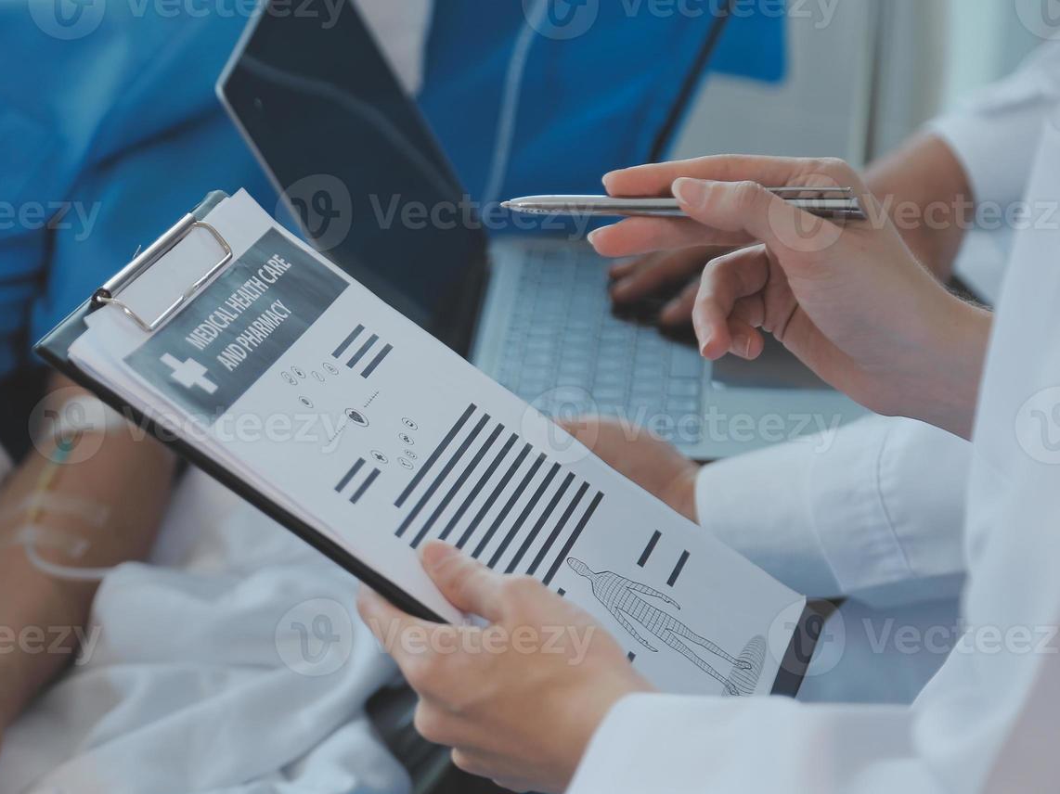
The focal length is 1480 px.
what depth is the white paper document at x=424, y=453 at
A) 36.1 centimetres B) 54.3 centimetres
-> B
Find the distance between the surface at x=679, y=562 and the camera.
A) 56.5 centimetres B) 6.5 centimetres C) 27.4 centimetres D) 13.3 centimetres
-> A
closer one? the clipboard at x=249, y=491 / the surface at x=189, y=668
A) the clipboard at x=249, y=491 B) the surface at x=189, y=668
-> A
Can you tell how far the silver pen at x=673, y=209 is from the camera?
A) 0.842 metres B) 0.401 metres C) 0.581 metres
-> C
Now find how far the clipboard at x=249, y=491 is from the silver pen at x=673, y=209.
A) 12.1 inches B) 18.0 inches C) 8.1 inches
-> C
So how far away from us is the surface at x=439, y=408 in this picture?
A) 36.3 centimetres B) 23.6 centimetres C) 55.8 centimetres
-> C
